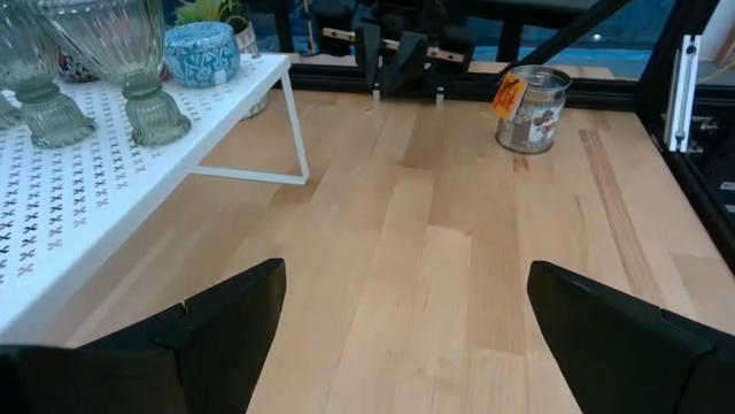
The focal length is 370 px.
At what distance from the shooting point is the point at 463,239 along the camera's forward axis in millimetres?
390

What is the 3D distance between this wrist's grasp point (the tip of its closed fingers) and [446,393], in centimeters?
20.7

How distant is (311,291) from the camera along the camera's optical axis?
349 mm

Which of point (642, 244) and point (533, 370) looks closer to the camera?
point (533, 370)

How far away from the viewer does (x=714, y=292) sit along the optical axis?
0.330 m

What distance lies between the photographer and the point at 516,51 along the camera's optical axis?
1.465 metres

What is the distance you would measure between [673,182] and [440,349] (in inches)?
14.78

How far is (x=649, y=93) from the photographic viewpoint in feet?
1.823

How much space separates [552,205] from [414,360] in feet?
0.826

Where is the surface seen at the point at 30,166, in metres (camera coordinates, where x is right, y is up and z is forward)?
(-0.224, 0.029, 0.242)

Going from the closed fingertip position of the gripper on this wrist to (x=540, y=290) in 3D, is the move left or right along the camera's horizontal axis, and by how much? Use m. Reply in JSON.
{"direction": "right", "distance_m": 0.036}

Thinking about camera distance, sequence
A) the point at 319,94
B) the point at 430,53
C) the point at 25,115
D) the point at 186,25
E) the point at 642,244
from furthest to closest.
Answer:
the point at 319,94, the point at 430,53, the point at 642,244, the point at 186,25, the point at 25,115

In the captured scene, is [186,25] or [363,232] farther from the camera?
[363,232]

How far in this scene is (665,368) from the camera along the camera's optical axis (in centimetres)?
6.2

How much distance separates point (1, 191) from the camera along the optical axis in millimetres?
223

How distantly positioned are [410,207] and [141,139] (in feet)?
0.901

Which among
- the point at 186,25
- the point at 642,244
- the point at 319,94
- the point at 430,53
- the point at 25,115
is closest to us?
the point at 25,115

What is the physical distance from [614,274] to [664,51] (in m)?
0.379

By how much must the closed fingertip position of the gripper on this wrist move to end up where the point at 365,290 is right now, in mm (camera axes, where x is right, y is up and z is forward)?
(-15, -55, 238)

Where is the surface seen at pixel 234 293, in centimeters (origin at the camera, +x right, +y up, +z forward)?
(-2.9, -1.8, 7.9)

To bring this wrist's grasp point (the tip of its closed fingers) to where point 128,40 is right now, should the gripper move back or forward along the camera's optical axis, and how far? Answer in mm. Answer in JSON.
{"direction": "forward", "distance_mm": 101}

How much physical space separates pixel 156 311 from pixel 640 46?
12.290ft

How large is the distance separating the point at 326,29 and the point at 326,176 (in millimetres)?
177

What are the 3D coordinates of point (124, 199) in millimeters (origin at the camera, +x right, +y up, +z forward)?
(-142, 7, 213)

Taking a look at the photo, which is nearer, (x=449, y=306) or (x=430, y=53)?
(x=449, y=306)

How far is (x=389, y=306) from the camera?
333 mm

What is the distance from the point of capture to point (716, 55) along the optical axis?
2830 mm
